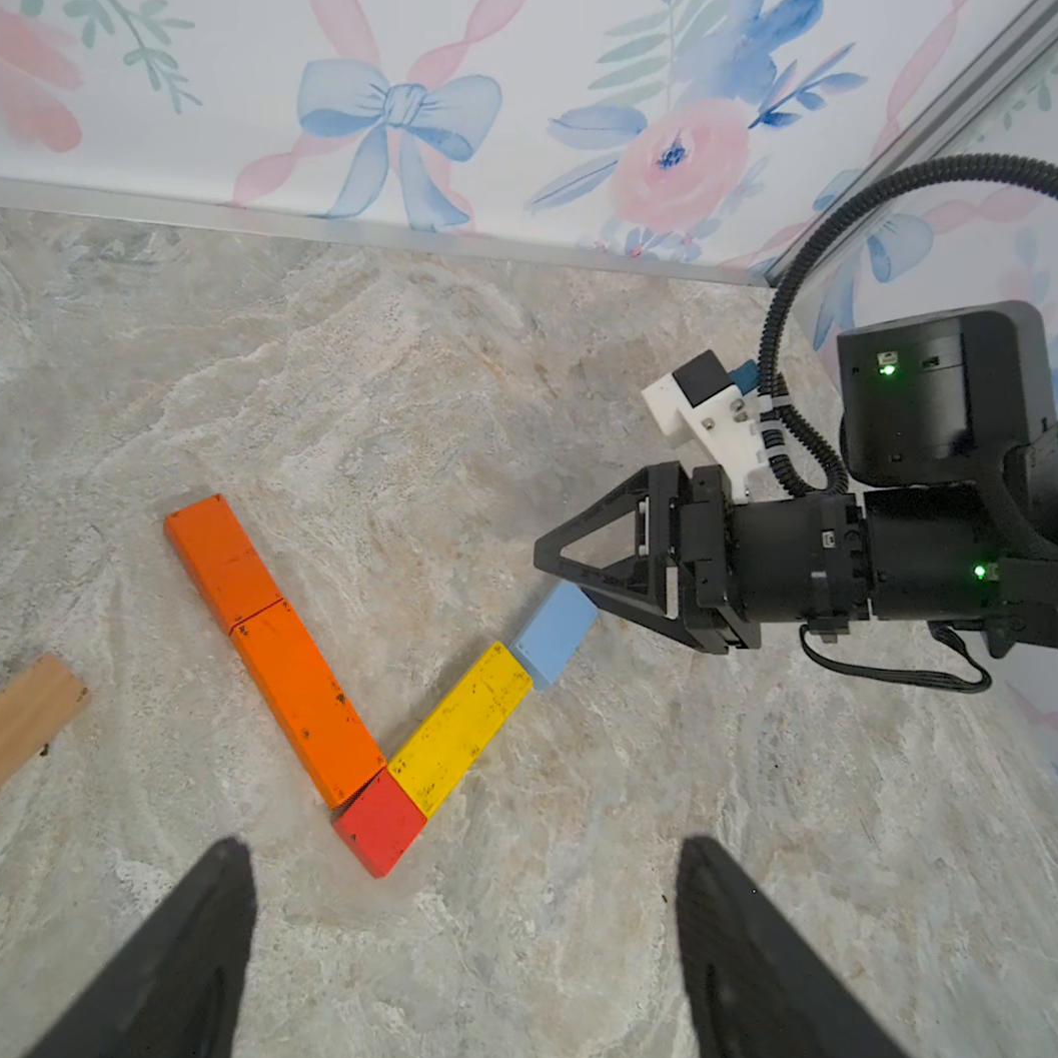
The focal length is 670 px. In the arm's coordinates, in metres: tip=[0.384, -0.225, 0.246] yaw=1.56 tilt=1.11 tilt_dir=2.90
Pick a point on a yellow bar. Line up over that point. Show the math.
Yellow bar: at (460, 730)
Spot straight below the gripper: (232, 930)
Gap right in the picture ≈ 0.094 m
Gap up in the picture ≈ 0.081 m
Picture right, in the arm's axes = (cos(yaw), sin(yaw)) = (cos(1.56), sin(1.56)) = (0.011, 1.000)
Picture up, in the arm's axes = (-sin(yaw), cos(yaw)) = (-1.000, 0.011)
Move = gap right × picture right + gap up × picture up = 0.094 × (0.011, 1.000) + 0.081 × (-1.000, 0.011) = (-0.080, 0.095) m
New position = tip + move = (0.384, -0.225) + (-0.080, 0.095) = (0.304, -0.130) m
Distance to move = √((-0.080)² + 0.095²) = 0.124 m
Lined up already (within 0.02 m)? 0.124 ≥ 0.02, so no
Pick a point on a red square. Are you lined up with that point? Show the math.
Red square: at (378, 824)
Spot straight below the gripper: (232, 930)
Gap right in the picture ≈ 0.055 m
Gap up in the picture ≈ 0.039 m
Picture right, in the arm's axes = (cos(yaw), sin(yaw)) = (cos(1.56), sin(1.56)) = (0.011, 1.000)
Picture up, in the arm's axes = (-sin(yaw), cos(yaw)) = (-1.000, 0.011)
Move = gap right × picture right + gap up × picture up = 0.055 × (0.011, 1.000) + 0.039 × (-1.000, 0.011) = (-0.038, 0.055) m
New position = tip + move = (0.384, -0.225) + (-0.038, 0.055) = (0.346, -0.170) m
Distance to move = √((-0.038)² + 0.055²) = 0.067 m
Lined up (within 0.02 m)? 0.067 ≥ 0.02, so no
